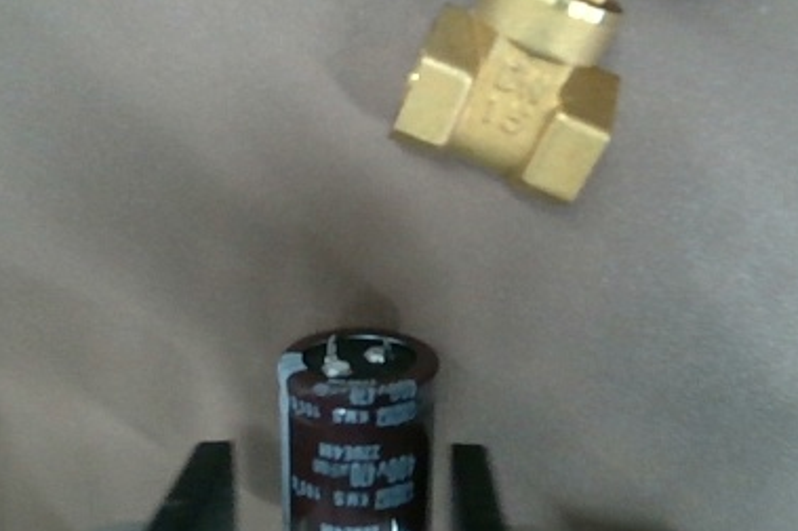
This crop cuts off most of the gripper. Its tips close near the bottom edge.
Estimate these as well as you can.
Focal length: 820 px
To line the gripper up with the capacitor at (356, 468), it should move 5 millimeters to the right and 20 millimeters up.
The horizontal and vertical correction to target the brass valve at (521, 93) is 32 millimeters to the right and 83 millimeters up.
From where the picture was taken, the brass valve at (521, 93) is about 134 millimeters away.
